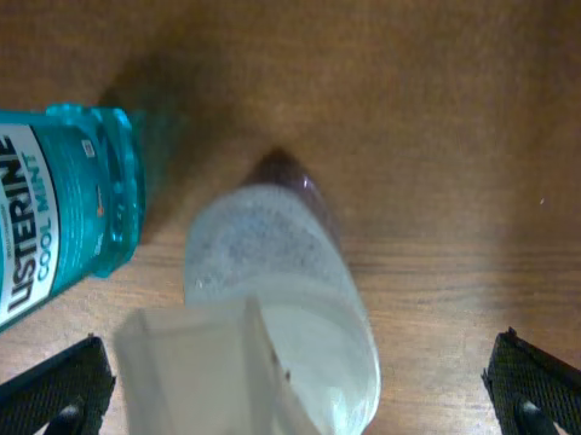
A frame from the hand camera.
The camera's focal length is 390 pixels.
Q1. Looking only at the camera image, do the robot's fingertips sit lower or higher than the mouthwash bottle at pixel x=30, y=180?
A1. The robot's fingertips are lower in the camera image.

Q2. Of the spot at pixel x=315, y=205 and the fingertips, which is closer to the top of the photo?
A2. The spot at pixel x=315, y=205 is nearer the top of the photo than the fingertips.

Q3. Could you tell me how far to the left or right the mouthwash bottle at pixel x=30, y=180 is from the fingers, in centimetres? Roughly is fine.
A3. 8cm left or so.

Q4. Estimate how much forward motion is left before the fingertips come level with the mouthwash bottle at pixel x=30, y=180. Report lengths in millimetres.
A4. It's 39mm.

